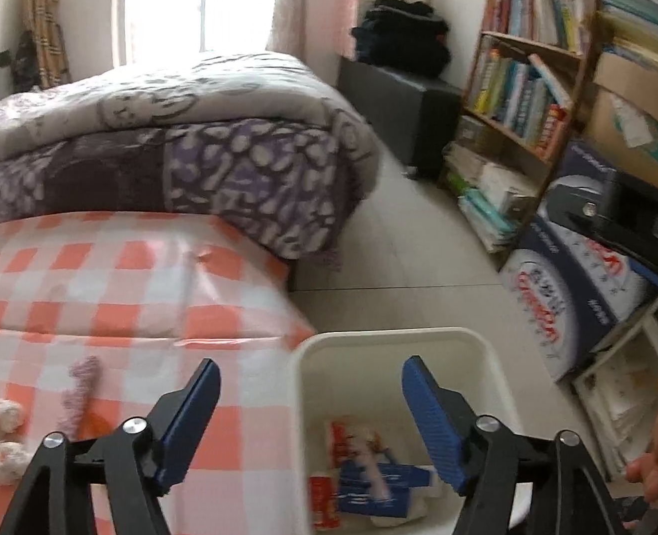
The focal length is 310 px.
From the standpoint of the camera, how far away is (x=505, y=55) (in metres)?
0.70

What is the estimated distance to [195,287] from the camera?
1.044ft

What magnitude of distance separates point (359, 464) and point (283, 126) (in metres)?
0.53

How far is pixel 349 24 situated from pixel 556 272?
1.77m

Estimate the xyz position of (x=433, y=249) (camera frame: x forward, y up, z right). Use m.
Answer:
(0.863, 0.055, 0.304)

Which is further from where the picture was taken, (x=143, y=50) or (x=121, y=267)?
(x=143, y=50)

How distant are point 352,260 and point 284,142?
398mm

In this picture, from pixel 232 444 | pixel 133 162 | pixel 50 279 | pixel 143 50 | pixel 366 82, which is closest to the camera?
pixel 232 444

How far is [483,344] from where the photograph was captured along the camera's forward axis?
304 millimetres

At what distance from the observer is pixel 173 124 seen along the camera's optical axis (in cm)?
42.9

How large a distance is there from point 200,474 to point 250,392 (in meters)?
0.08

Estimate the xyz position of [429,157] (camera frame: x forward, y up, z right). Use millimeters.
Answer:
(1092, 426, 389)

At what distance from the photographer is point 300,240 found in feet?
1.51

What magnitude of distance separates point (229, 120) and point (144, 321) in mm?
348

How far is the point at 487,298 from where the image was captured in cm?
74.2

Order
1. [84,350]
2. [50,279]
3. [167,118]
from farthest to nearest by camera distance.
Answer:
[167,118] > [50,279] > [84,350]

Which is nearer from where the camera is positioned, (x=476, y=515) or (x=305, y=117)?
(x=476, y=515)

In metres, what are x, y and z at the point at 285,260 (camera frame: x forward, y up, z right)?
(0.505, 0.012, -0.071)

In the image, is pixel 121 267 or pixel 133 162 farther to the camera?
pixel 133 162

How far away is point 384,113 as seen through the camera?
1.29 meters

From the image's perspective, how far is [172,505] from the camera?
0.15 m

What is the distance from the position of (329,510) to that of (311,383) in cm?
20.9

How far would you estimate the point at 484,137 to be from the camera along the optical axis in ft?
2.87
